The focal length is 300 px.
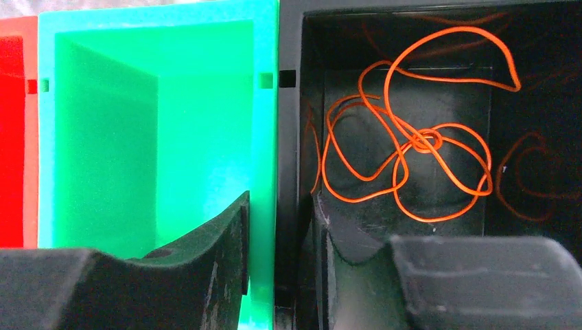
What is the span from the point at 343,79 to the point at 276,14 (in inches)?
4.03

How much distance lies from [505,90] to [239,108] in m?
0.173

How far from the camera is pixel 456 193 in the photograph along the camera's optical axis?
0.702ft

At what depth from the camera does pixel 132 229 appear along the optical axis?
0.613 ft

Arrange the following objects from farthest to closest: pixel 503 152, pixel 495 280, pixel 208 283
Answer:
pixel 503 152 > pixel 208 283 > pixel 495 280

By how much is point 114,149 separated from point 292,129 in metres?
0.112

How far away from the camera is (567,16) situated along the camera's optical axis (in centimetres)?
13.4

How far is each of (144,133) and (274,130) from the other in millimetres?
113

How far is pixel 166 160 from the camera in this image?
205 mm

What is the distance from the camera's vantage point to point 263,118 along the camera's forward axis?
0.128 metres

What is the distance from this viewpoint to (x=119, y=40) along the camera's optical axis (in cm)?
14.9

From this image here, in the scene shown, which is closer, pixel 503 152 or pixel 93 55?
pixel 93 55

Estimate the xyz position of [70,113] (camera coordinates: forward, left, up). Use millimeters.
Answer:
(152, 116, 26)

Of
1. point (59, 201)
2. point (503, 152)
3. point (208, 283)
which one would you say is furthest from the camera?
point (503, 152)

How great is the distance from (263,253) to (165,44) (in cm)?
11.6

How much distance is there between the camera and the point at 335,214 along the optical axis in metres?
0.110

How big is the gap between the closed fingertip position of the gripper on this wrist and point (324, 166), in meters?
0.079

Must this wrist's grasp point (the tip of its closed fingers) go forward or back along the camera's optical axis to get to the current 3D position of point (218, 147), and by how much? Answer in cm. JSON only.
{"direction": "forward", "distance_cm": 4.9}

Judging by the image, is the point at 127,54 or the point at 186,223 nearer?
the point at 127,54

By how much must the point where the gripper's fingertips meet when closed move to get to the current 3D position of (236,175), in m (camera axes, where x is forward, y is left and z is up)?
(0.046, 0.033, 0.011)

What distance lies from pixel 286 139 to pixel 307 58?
46mm

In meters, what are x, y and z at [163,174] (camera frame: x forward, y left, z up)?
(0.206, 0.092, -0.008)

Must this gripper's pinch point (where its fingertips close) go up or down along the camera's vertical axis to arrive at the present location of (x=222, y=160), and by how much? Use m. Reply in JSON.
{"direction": "up", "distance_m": 0.021}

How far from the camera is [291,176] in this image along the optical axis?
0.451 feet

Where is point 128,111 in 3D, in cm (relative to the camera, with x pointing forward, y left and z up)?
(18.3, 10.4, 3.2)

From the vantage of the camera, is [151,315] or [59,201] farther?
[59,201]

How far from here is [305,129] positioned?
0.494 feet
